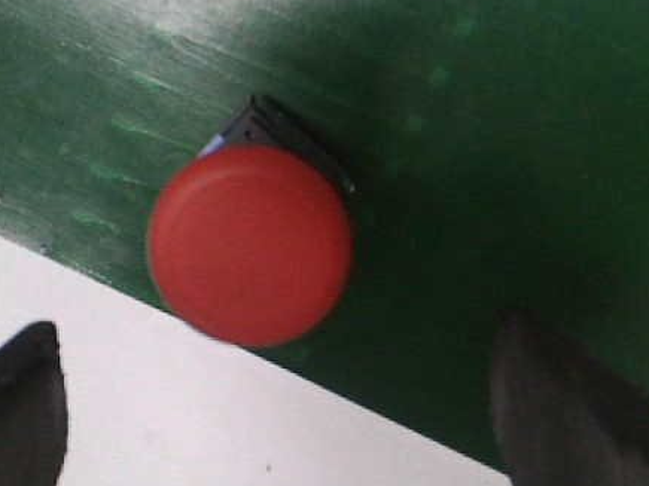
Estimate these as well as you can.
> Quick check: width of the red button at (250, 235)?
Just about 1.6 inches.
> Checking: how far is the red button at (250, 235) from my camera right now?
Looks like 5.6 inches.
